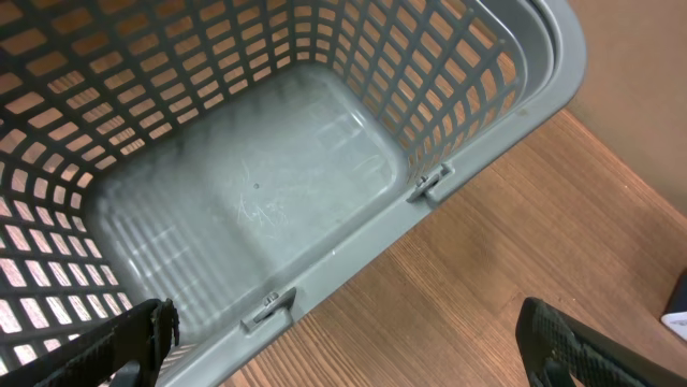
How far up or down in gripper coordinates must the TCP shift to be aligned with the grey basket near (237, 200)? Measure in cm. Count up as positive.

-12.2

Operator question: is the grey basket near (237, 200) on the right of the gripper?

no

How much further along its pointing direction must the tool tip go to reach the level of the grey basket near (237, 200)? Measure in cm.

30.7

